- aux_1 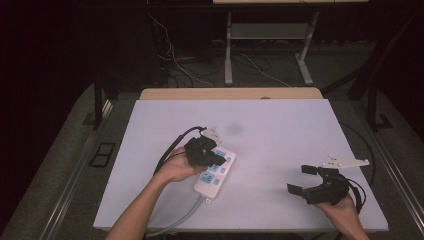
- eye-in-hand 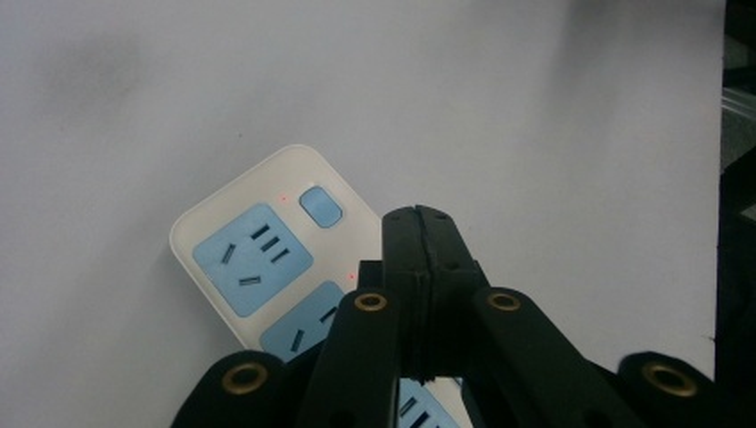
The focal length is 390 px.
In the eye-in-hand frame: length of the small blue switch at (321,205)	1.9 cm
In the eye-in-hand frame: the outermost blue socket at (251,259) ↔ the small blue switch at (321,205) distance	3.4 cm
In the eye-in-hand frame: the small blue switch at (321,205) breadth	1.2 cm
